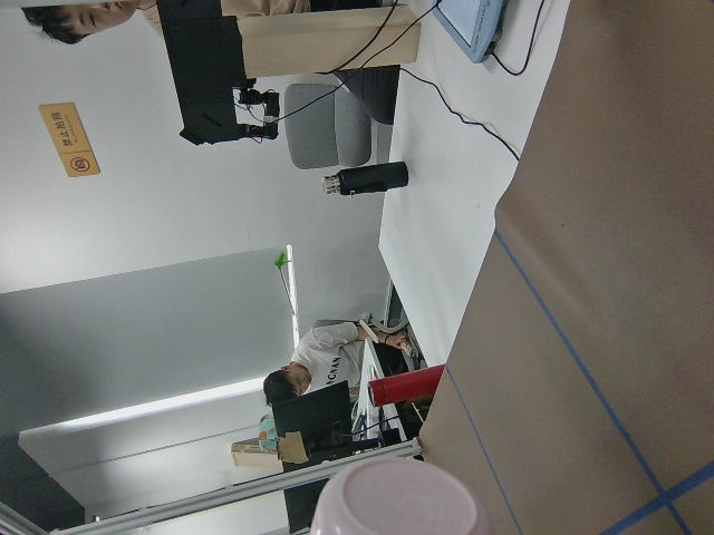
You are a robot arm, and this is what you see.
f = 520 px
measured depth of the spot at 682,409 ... 486 mm.
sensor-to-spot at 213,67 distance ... 1088 mm.
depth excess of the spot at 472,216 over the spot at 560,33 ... 358 mm.
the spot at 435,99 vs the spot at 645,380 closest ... The spot at 645,380.
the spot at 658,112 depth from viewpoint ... 452 mm.
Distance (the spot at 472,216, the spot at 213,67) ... 628 mm.
